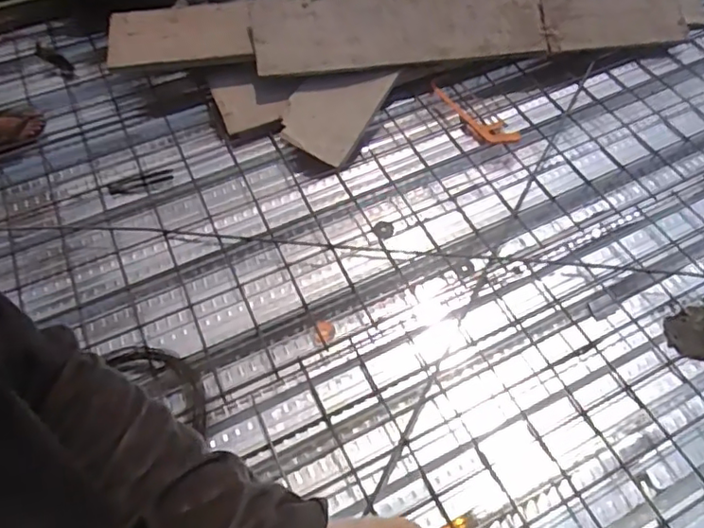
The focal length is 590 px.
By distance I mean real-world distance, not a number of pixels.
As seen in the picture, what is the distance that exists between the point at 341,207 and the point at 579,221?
0.825 meters

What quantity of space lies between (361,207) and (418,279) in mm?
353

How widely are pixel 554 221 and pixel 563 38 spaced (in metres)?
0.867

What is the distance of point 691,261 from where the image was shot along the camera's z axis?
187.2 cm

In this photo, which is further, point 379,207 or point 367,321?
point 379,207

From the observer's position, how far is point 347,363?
171.7cm

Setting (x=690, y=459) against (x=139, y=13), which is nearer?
(x=690, y=459)

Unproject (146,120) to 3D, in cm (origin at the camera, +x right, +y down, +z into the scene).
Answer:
(-86.7, -60.6, 246.5)

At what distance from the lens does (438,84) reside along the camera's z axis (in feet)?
7.783

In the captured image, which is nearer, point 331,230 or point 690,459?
point 690,459

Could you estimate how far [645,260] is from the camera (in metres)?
1.877

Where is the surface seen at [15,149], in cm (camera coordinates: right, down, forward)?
(-135.8, -46.3, 238.6)

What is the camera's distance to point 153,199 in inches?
85.67

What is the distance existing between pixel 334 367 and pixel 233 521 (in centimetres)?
134.4

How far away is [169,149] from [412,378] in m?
1.359

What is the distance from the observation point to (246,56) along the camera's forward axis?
2301mm

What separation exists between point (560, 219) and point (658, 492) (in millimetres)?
887

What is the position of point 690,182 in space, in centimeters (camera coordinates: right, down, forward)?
(124.7, -30.2, 210.6)

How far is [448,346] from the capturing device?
1.716 meters

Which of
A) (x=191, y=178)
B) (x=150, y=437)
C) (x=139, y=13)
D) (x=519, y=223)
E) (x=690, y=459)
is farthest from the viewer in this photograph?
(x=139, y=13)

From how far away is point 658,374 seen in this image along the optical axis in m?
1.628

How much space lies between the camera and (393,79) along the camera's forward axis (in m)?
2.290

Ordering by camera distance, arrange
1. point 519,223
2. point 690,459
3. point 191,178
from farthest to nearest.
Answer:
point 191,178
point 519,223
point 690,459
